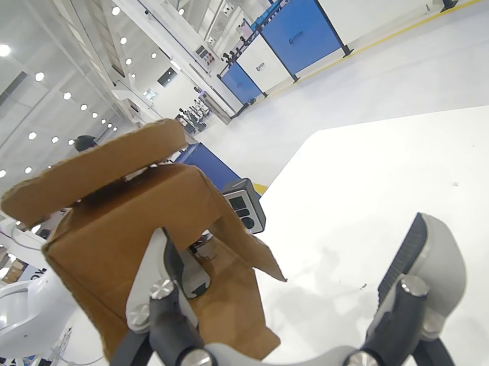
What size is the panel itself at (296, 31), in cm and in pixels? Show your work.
Real size ≈ 89.1 cm
Edge pixels: (283, 8), (314, 61)
Apparent size = √((314 − 283)² + (61 − 8)²) = 61 px
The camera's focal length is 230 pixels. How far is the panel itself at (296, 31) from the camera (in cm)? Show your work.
Depth = focal length × real size ÷ apparent size = 230 × 89.1 ÷ 61 = 336.0 cm
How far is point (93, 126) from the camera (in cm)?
538.0
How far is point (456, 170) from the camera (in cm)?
35.1
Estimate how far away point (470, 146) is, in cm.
36.1
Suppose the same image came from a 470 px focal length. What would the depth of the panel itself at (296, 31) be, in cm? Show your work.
Depth = focal length × real size ÷ apparent size = 470 × 89.1 ÷ 61 = 686.5 cm
